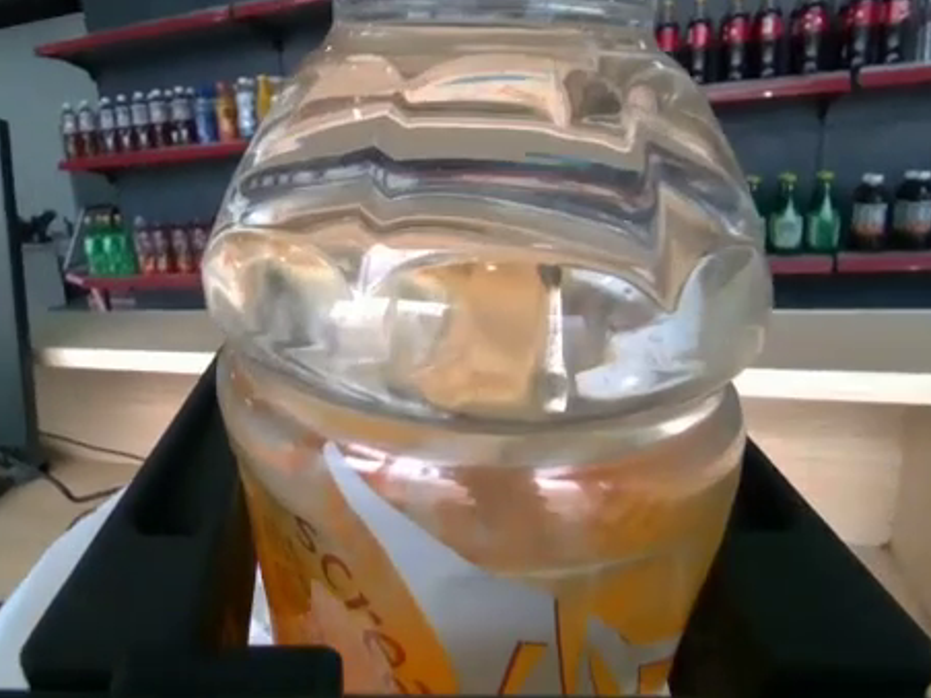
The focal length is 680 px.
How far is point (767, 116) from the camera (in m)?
1.763
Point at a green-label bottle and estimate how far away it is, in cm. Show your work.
Position in the image: (820, 219)
Edge pixels: (822, 171), (822, 252)
Size in pixels = 252 - 171 = 81 px
Real size: about 20.0 cm
Depth = focal length * real size / size in pixels = 680 * 20.0 / 81 = 167.9 cm
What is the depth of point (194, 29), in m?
2.004
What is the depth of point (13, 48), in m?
3.234
